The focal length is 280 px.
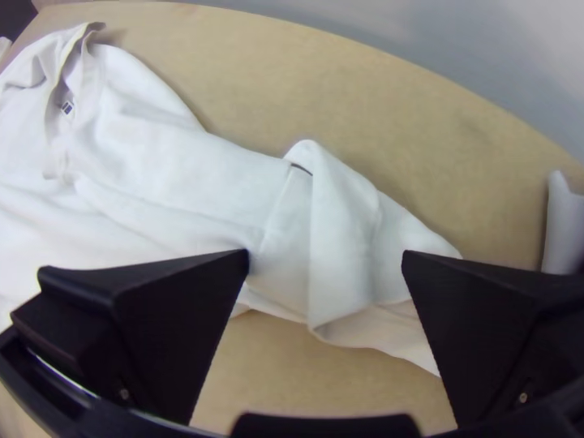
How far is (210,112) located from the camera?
0.595 feet

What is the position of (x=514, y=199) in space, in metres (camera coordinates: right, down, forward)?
(0.160, -0.009, 0.154)

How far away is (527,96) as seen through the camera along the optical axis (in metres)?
0.234

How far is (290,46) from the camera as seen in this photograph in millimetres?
193

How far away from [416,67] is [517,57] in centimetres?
17.1

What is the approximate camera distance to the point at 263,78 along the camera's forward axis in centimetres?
18.6

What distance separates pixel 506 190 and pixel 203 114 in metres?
0.226

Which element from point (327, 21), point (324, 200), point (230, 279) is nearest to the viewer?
point (230, 279)

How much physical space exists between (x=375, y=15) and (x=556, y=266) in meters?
0.330

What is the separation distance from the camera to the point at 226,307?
95 millimetres

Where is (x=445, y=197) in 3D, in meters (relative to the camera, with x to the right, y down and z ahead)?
(0.098, -0.012, 0.159)

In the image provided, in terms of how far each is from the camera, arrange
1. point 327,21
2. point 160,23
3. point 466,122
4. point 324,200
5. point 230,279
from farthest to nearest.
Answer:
point 327,21, point 160,23, point 466,122, point 324,200, point 230,279

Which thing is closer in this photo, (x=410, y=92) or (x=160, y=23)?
(x=410, y=92)

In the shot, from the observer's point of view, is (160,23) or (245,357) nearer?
(245,357)

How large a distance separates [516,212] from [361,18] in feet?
0.957

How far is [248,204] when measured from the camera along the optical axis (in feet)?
0.441

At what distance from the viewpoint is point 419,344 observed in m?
0.126

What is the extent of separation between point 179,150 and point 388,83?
153 millimetres

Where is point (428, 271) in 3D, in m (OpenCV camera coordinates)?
(0.045, 0.019, 0.084)

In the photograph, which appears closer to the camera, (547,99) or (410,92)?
(410,92)

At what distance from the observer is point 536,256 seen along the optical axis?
0.144 metres

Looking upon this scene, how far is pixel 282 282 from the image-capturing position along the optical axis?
0.124 metres

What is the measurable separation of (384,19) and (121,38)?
0.313 metres
